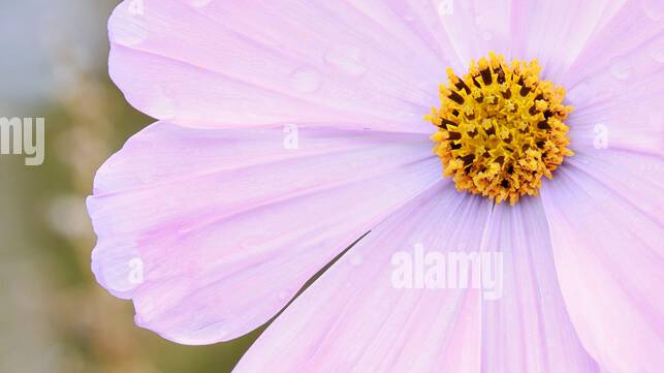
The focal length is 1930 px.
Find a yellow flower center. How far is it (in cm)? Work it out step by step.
Pixel: (500, 128)
Endpoints: (499, 199), (501, 56)
Span in pixels = sqrt((501 - 499)^2 + (199 - 56)^2) = 143 px
Physical span ≈ 1.4 cm
Depth = focal length * physical span / span in pixels = 1930 * 1.4 / 143 = 18.9 cm
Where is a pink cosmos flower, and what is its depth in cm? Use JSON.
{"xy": [456, 115], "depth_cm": 18.9}
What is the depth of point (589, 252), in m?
0.182
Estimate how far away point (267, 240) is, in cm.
18.8
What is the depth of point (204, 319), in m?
0.185
